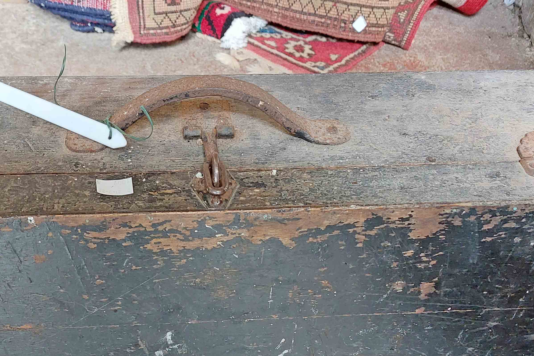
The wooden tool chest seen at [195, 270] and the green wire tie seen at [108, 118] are 15.3cm apart.
